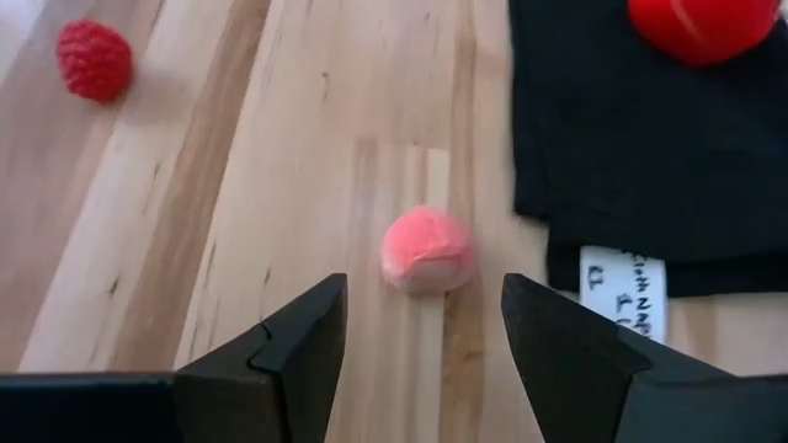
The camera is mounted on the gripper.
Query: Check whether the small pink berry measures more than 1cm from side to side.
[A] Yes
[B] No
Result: A
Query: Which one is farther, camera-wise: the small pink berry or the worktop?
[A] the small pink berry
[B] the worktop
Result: B
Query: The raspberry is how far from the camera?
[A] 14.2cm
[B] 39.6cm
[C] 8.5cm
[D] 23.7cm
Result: A
